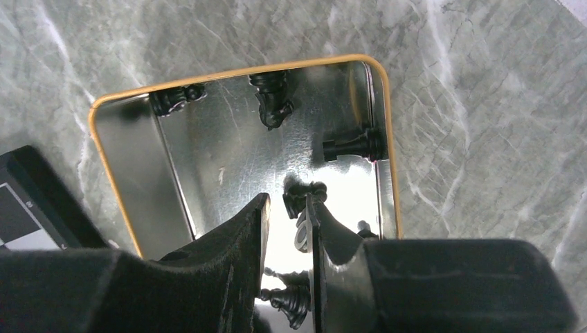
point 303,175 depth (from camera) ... 17.0 centimeters.
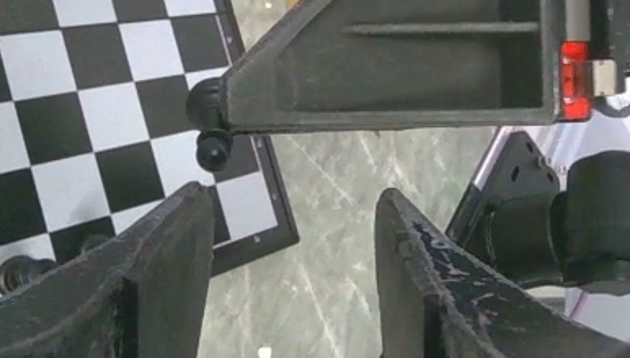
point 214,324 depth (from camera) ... 39.6 centimeters.
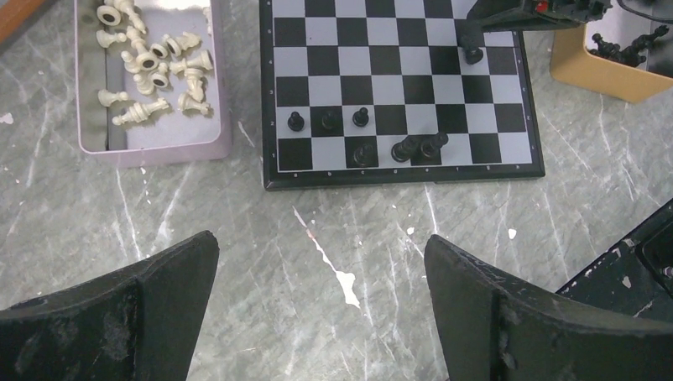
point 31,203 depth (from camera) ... 32.6 centimeters.
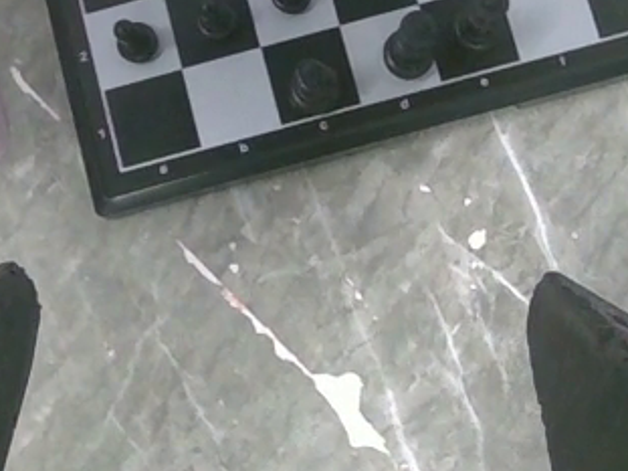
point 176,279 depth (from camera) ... 34.9 centimeters.
